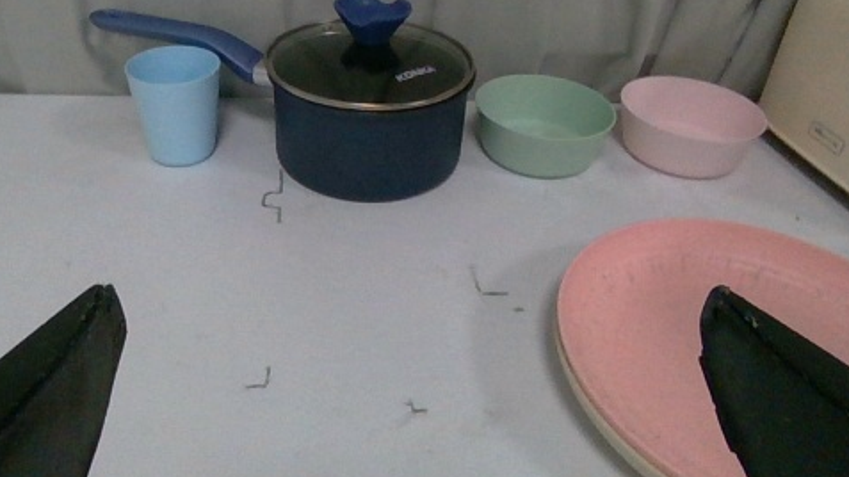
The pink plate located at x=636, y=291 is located 41.2 cm from the end effector's fingertips.
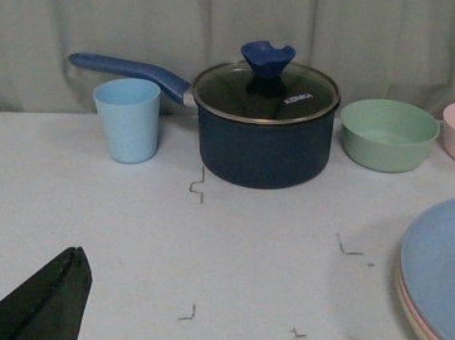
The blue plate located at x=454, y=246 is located 41.4 cm from the end effector's fingertips.
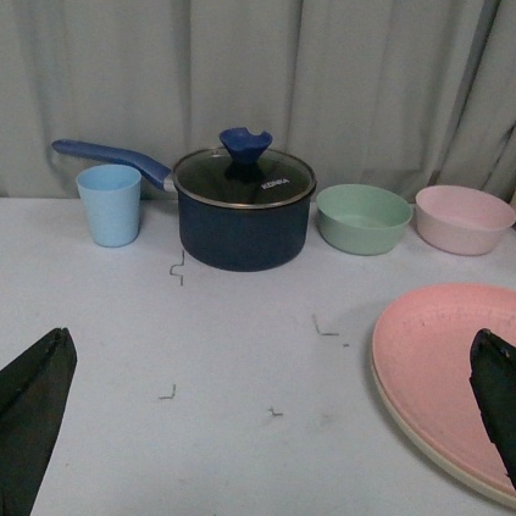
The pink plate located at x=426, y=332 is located 41.3 cm from the end effector's fingertips.
